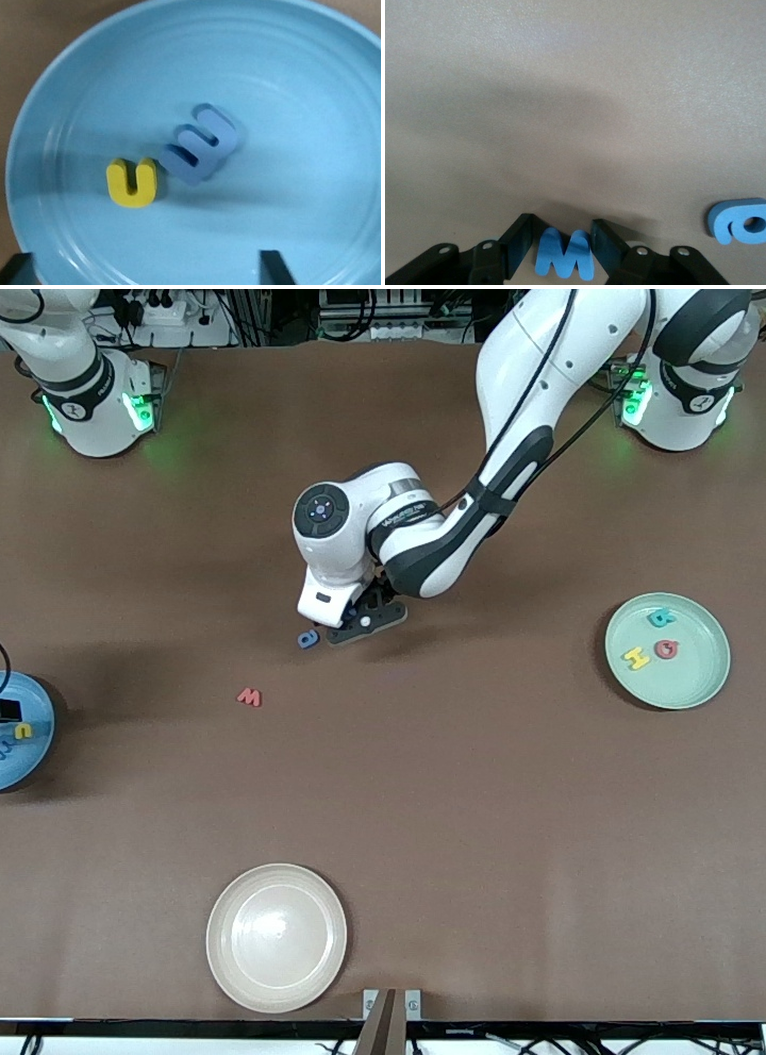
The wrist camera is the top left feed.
Q: How much further along its pointing direction must the tool tip go to reach the level of the yellow letter @ (x=132, y=198)?
A: Something like 1.5 inches.
Q: Required end-effector translation to the blue plate @ (x=345, y=119)?
A: 3.5 inches right, 2.0 inches up and 1.1 inches forward, relative to the hand.
Q: side-to-side offset of the yellow letter @ (x=132, y=198) from fingertips
A: 0.4 inches left, roughly.
Q: Which way, and how far, should the hand shift sideways to be centered on the blue letter @ (x=201, y=142)?
A: Best guess: 0.9 inches right.
Q: How far to go forward till I'm level with the blue letter @ (x=201, y=142)?
A: Still 1.4 inches.
